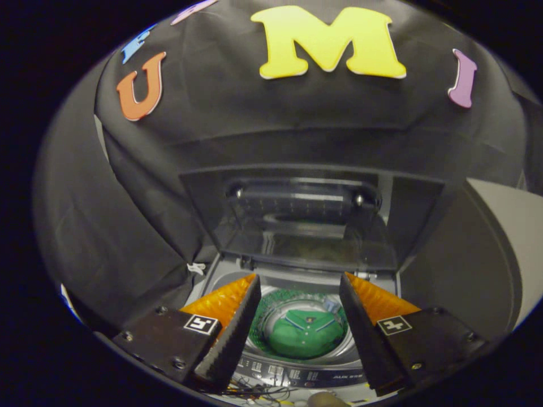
In this image, which is closer: the surface at 255,178 or the surface at 451,166? the surface at 255,178
Camera distance of the surface at 272,202? 22.6 cm
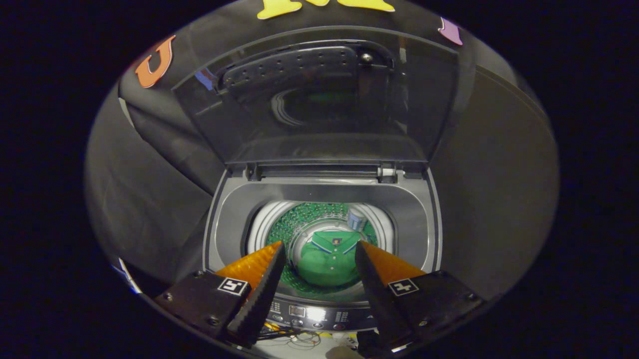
In this image, which is closer: the surface at 362,248 or the surface at 401,180? the surface at 362,248
Camera distance of the surface at 394,173? 19.8 cm
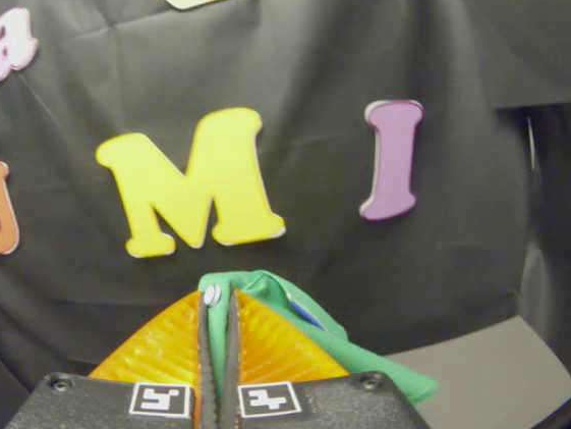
In this image, which is closer: the surface at 373,90 or the surface at 146,336? the surface at 146,336
Camera distance of the surface at 460,87? 59.7 cm
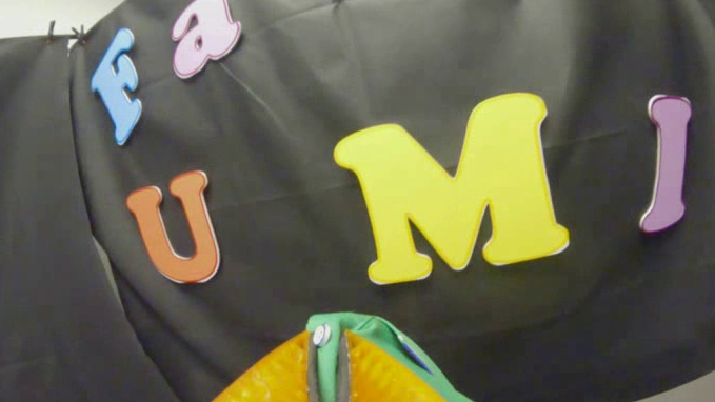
In this image, which is closer: the surface at 442,225 or the surface at 144,358? the surface at 442,225
Camera distance of the surface at 433,86? 49.8 cm
